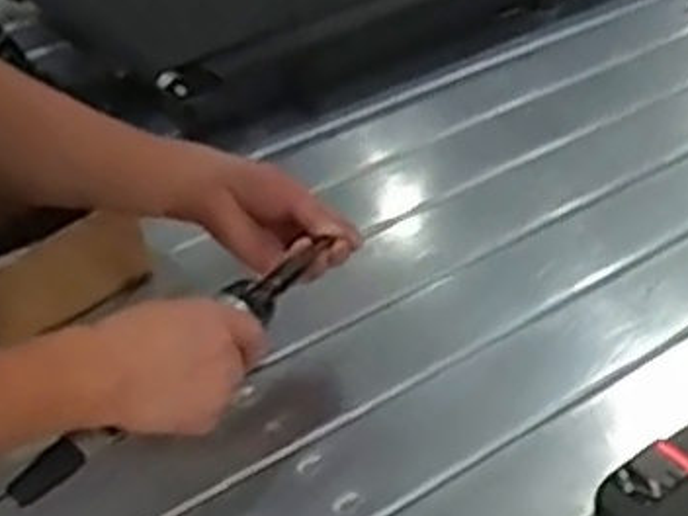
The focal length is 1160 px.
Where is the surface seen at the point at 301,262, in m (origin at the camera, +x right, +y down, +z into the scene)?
(-0.030, 0.004, 0.911)

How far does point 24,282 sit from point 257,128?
0.429 meters

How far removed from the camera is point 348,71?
1443mm

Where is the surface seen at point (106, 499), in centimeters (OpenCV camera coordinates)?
(-16.7, 17.5, 88.2)

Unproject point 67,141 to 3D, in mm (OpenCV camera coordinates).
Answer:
(-223, -96, 1017)

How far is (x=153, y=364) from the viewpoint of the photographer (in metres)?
0.730

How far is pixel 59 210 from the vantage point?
42.15 inches

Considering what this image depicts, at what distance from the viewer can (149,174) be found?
1.070 meters

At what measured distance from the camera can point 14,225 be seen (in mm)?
1078

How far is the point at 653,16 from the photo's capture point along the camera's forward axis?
59.24 inches

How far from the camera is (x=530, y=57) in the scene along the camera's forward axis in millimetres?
1463

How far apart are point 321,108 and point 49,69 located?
35.6 centimetres

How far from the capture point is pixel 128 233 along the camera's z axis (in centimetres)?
108.2

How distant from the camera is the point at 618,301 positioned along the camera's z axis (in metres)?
1.005
